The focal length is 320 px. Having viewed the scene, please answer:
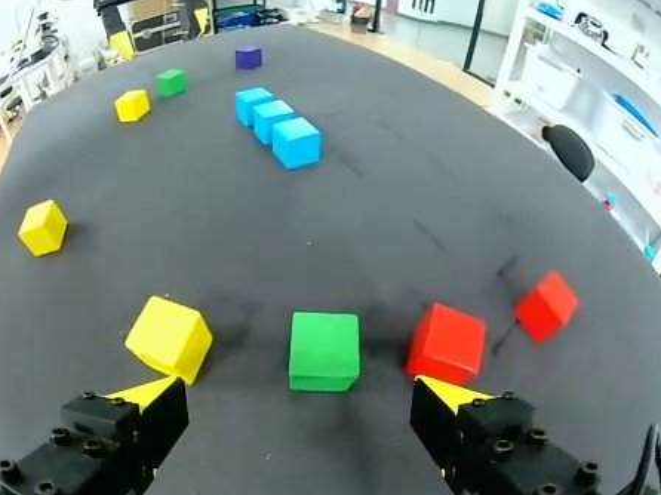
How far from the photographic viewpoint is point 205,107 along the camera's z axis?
1.061 feet

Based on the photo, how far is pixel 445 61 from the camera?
309.4cm

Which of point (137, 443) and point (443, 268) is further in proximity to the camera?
point (443, 268)

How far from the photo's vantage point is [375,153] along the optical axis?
27.8cm

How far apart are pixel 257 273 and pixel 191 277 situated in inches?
1.61

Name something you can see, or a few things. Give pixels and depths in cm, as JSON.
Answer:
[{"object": "yellow cube", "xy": [169, 337], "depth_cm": 12.2}]

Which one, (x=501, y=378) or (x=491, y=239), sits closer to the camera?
(x=501, y=378)

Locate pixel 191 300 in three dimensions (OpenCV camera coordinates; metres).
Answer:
(-0.081, 0.030, 0.168)

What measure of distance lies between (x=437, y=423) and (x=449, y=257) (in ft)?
0.473

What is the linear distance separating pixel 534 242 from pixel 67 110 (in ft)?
2.194

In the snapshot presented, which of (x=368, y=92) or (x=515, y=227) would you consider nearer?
(x=515, y=227)

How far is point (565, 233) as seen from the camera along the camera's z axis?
0.242m

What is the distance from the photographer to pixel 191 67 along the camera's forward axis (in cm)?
42.6

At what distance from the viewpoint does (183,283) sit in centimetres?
17.4

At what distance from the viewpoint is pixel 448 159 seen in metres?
0.287

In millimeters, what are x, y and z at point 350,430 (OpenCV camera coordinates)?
(11, 87, 131)

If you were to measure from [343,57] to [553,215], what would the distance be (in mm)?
421

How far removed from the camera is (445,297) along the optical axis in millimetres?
185
